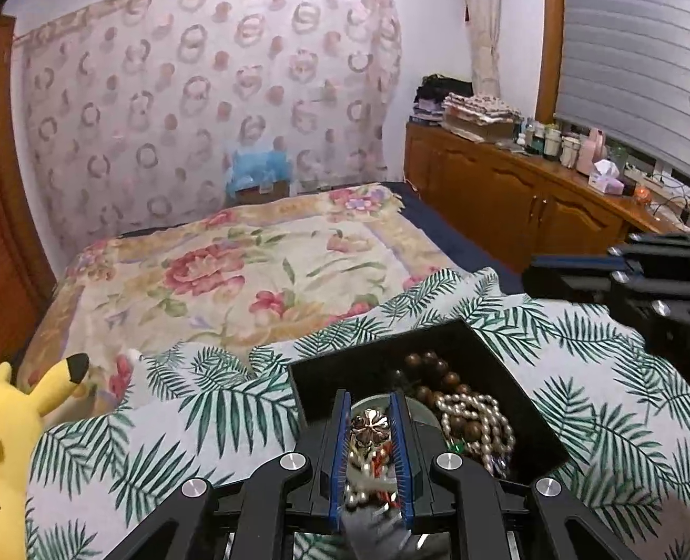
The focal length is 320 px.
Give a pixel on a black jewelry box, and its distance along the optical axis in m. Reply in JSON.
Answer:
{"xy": [496, 379], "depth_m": 0.188}

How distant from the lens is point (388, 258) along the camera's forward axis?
3.091 feet

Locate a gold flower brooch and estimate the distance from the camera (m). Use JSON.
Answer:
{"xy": [370, 427], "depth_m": 0.196}

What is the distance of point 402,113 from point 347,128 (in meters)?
0.41

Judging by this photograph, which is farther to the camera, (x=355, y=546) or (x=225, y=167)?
(x=225, y=167)

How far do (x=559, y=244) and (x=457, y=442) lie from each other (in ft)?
4.25

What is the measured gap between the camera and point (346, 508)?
159mm

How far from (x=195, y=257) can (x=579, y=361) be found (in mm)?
1050

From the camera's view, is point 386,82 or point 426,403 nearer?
point 426,403

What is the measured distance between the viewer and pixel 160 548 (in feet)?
0.14

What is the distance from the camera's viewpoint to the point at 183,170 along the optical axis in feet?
5.39

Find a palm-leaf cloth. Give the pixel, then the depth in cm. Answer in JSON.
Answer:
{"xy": [608, 382], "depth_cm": 22.4}

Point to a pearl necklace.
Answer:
(487, 424)

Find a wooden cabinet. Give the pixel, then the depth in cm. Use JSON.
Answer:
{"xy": [529, 198], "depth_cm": 123.8}

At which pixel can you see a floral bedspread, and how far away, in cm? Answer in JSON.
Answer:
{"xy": [245, 267], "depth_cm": 92.9}

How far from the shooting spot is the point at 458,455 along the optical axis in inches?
2.88

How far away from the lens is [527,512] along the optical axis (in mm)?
53

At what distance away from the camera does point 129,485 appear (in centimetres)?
16.2

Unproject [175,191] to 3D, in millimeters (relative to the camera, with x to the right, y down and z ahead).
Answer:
(-996, -544, 1678)

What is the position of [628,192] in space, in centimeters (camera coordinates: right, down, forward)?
(122.1, -44.1, 97.7)

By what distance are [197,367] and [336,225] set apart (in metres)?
0.73

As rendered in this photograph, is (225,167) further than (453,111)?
Yes

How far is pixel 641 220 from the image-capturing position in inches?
30.29
